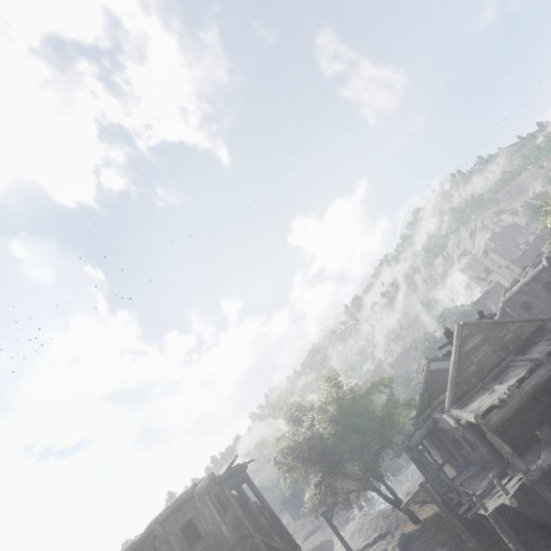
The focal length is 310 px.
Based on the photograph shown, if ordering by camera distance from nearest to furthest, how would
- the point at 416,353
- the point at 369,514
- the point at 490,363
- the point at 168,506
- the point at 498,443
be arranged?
the point at 498,443 → the point at 168,506 → the point at 490,363 → the point at 369,514 → the point at 416,353

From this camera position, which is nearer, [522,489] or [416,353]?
[522,489]

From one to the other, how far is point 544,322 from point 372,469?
15.8m

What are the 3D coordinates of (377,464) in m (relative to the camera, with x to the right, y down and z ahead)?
(7.91, 14.59, 23.76)

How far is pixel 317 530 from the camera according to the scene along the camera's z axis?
5054 centimetres

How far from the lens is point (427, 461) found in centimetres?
1944

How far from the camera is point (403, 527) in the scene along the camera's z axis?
2616 centimetres

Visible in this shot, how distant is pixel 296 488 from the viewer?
59.8 m

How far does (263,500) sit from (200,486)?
6807 millimetres

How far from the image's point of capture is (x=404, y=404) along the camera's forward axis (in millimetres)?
25397

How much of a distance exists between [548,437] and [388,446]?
1249 centimetres

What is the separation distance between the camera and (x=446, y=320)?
65856 millimetres

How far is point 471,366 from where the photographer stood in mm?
17606

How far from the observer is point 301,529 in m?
56.1

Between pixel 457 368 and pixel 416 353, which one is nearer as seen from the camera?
pixel 457 368

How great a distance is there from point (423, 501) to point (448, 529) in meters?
9.86

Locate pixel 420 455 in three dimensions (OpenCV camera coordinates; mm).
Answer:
(9383, 11640, 19790)

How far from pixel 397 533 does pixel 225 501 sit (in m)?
19.3

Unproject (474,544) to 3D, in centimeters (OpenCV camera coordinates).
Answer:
(838, 1134, 1283)

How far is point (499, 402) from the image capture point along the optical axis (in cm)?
1452

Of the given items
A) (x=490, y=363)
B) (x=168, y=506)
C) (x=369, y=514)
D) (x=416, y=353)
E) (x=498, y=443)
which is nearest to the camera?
(x=498, y=443)

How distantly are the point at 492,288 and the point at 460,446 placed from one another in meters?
59.6

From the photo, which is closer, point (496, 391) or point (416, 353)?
point (496, 391)
